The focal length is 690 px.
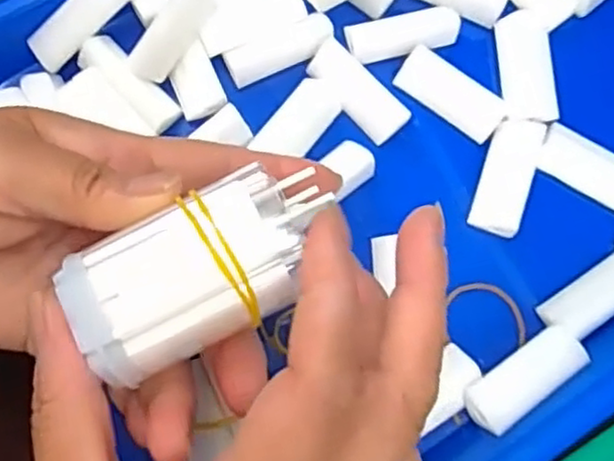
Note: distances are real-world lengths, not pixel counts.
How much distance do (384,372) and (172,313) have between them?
0.054 m

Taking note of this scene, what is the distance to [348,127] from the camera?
0.284 meters

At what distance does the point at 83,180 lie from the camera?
191 mm

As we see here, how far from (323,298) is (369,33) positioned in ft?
0.540

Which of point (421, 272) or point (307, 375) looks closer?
point (307, 375)

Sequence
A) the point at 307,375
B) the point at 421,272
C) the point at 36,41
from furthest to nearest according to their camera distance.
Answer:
the point at 36,41
the point at 421,272
the point at 307,375

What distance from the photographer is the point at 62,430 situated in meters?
0.172

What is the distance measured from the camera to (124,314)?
0.173m

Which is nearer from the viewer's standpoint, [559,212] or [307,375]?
[307,375]

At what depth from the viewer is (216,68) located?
0.280 metres

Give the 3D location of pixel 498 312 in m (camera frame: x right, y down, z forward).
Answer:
(0.074, 0.030, 0.276)

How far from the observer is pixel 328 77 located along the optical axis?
279mm

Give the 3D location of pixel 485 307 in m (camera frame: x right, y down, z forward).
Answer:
(0.069, 0.028, 0.277)

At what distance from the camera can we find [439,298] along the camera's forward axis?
0.593 ft

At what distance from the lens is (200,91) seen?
0.917ft

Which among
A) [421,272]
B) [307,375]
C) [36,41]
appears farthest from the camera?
[36,41]

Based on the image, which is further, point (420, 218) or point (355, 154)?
point (355, 154)

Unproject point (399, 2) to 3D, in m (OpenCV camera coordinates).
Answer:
(0.041, -0.101, 0.295)

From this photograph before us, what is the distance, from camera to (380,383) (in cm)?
17.3

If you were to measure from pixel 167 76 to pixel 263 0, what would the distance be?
51 millimetres

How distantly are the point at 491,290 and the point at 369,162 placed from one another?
69 millimetres

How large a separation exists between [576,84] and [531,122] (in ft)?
0.225

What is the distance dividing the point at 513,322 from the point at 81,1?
0.694ft
